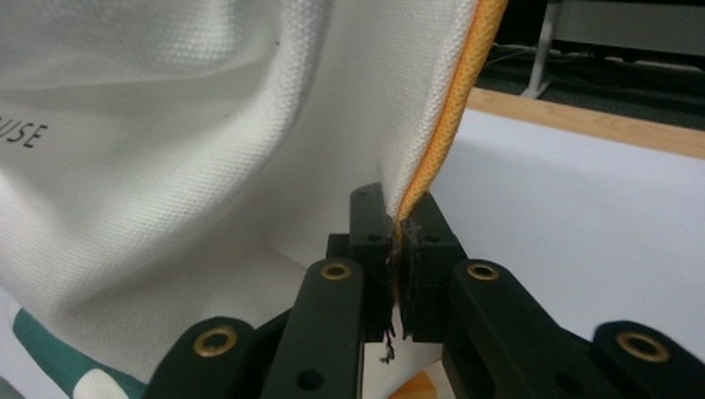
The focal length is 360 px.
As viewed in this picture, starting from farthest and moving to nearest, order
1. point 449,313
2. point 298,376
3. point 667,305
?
point 667,305, point 449,313, point 298,376

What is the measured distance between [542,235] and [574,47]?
1891 mm

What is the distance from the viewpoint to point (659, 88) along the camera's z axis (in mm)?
1546

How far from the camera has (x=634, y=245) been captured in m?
0.24

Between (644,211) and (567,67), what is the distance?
185.7 cm

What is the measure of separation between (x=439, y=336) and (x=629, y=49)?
1964mm

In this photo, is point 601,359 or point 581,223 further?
point 581,223

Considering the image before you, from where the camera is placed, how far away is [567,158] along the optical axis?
0.31 m

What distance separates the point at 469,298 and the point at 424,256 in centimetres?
1.5

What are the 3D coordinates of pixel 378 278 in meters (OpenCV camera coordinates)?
(0.006, 0.018, 0.081)

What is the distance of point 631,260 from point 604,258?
0.02 meters

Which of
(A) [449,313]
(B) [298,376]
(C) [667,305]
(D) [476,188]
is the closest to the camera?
(B) [298,376]

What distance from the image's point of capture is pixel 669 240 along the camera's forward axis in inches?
9.55

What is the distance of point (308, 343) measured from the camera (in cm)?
5.4

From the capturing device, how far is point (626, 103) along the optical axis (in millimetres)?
1497

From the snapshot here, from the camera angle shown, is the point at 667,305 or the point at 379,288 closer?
the point at 379,288

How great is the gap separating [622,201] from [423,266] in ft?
0.89

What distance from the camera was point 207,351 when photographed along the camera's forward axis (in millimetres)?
54

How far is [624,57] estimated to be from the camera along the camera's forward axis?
1.60m

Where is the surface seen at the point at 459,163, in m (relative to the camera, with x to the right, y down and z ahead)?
(0.097, -0.032, 0.326)

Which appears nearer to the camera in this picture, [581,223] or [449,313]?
[449,313]

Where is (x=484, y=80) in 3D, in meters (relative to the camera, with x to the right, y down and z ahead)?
(0.665, -0.595, 1.805)

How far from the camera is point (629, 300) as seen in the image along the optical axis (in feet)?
0.71
